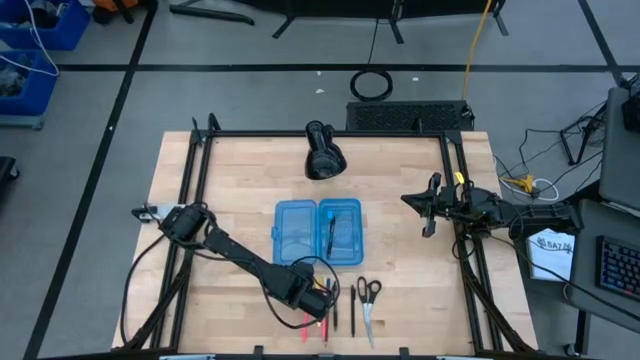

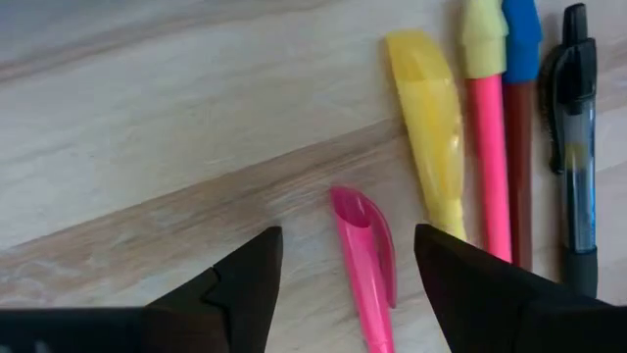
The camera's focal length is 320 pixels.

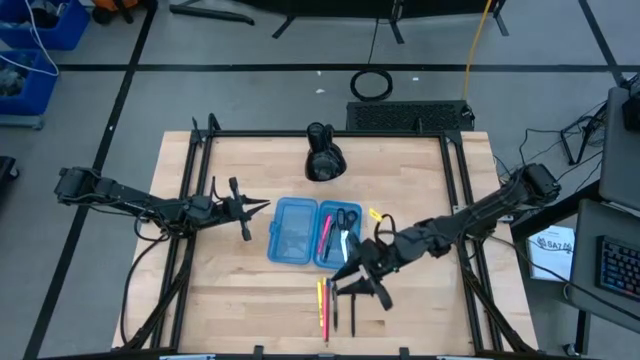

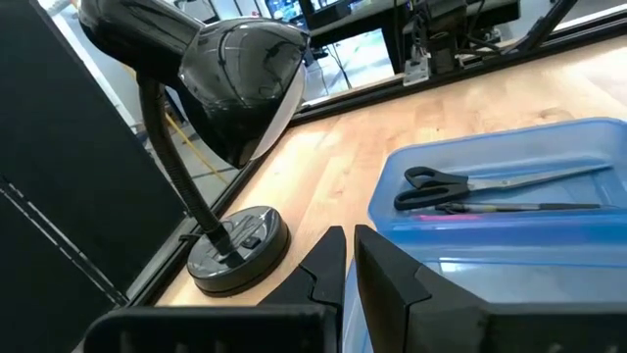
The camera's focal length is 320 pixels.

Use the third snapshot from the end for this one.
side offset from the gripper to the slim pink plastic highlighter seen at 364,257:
0.6 cm right
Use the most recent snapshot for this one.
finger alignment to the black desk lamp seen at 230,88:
7.6 cm left, then 3.9 cm up
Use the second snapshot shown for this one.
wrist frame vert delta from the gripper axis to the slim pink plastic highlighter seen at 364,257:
0.4 cm down
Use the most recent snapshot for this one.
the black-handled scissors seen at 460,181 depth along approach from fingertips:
23.2 cm
